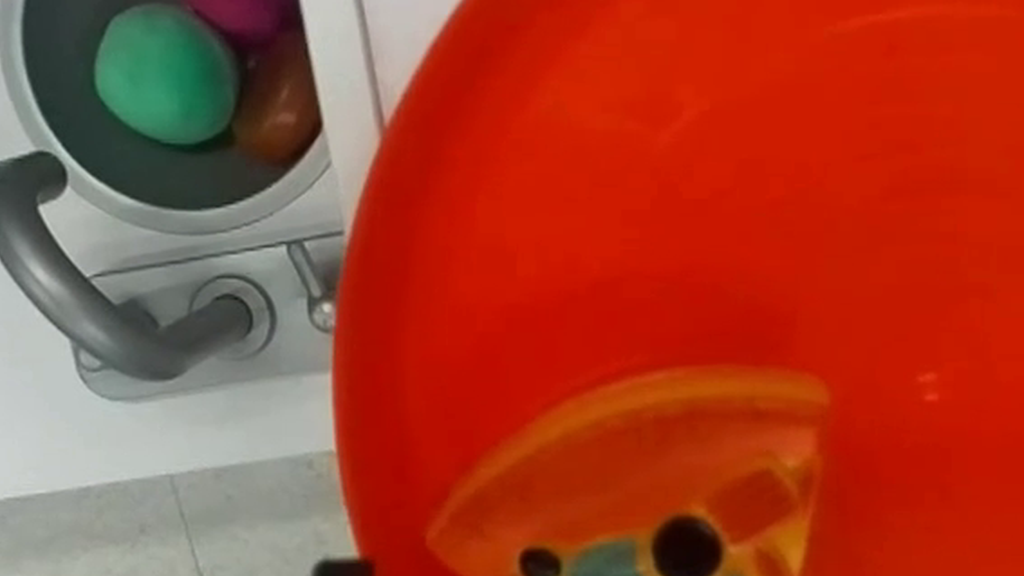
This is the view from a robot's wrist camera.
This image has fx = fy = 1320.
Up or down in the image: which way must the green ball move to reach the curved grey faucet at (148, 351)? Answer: down
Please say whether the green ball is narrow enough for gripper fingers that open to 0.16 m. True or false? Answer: true
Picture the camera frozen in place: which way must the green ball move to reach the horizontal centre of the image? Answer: right
